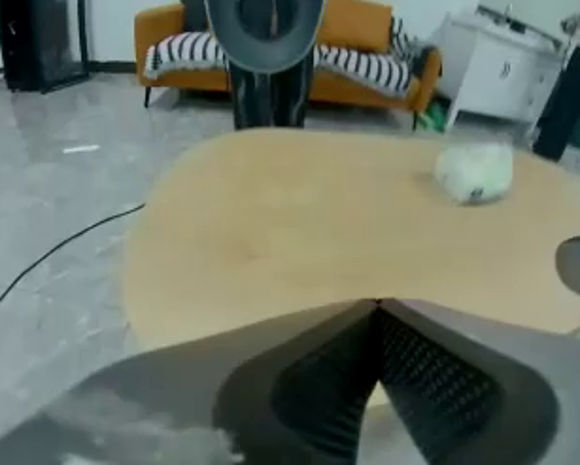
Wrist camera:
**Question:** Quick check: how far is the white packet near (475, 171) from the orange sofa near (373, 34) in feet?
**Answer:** 5 feet

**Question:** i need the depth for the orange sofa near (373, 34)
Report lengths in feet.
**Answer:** 5 feet

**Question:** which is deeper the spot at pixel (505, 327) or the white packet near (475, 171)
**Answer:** The white packet near (475, 171)

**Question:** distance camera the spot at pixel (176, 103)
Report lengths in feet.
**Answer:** 5 feet

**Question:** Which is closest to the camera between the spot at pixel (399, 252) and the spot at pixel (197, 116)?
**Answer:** The spot at pixel (399, 252)

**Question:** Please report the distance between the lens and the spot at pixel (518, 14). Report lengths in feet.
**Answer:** 5 feet

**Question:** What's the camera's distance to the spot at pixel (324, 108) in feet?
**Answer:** 6 feet

